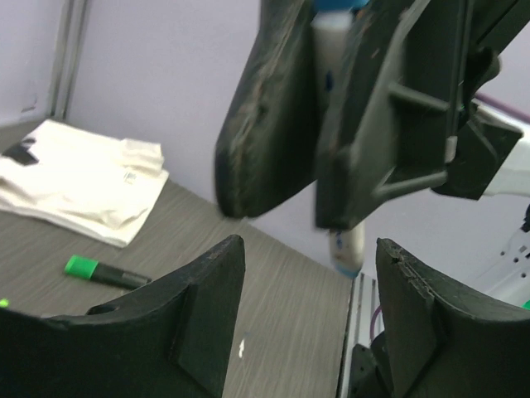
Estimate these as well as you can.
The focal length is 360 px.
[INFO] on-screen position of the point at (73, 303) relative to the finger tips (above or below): Below
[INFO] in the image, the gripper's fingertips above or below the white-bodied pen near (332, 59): Below
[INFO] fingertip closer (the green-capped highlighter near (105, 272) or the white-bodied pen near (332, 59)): The white-bodied pen
